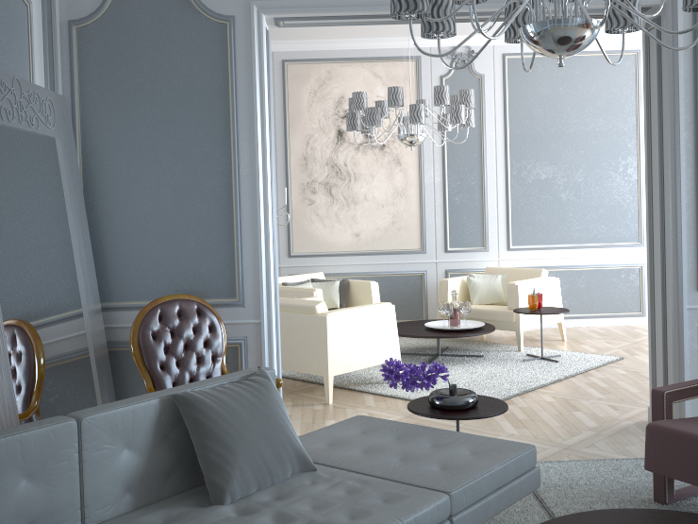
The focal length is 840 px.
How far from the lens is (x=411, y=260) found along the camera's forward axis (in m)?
7.87

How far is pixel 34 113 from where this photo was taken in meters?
3.47

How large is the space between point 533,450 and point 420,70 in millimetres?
5352

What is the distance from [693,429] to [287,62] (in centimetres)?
548

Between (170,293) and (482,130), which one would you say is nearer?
(170,293)

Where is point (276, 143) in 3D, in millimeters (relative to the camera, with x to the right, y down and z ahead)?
(-673, -1100, 7745)

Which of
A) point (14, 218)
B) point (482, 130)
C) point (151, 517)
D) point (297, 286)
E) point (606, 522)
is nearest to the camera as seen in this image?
point (151, 517)

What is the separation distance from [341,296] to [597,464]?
3.65 meters

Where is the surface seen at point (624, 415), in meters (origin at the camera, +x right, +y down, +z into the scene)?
(1.55, 0.86, 4.76)

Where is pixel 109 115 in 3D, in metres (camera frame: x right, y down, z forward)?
(-1.19, -0.73, 4.10)

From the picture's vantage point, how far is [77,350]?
3.67 meters

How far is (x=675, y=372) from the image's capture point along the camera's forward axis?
4304mm

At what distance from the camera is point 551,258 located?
791 centimetres

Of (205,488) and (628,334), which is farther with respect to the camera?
(628,334)

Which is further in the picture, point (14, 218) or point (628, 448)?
point (628, 448)

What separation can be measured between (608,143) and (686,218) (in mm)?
3796

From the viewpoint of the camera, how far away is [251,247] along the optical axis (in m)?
4.17

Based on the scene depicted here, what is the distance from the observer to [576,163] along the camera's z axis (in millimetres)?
7858

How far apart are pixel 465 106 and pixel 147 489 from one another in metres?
4.40

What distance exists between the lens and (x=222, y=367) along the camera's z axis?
13.3ft

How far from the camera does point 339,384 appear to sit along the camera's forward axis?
571 centimetres

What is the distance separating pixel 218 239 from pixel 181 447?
171 cm

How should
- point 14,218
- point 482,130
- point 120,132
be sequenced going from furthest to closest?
1. point 482,130
2. point 120,132
3. point 14,218
